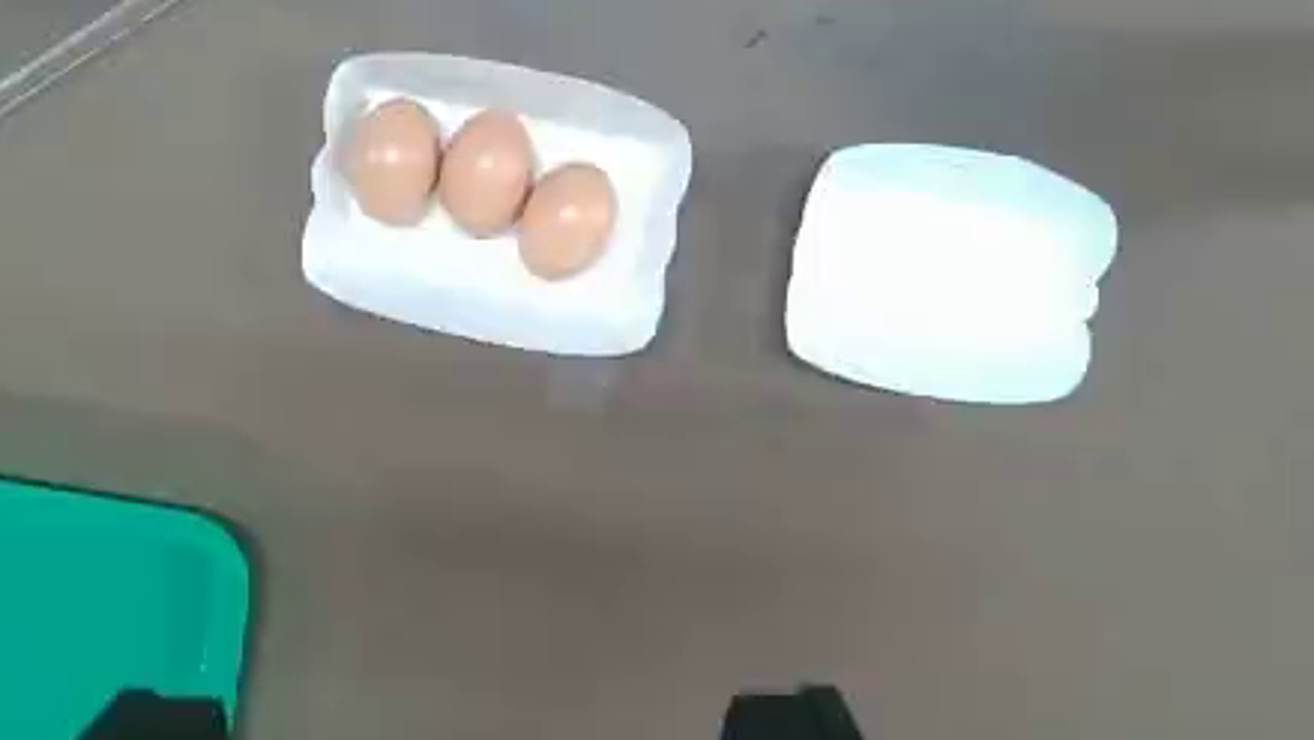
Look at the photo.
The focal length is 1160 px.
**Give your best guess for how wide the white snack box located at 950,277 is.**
Approx. 0.143 metres

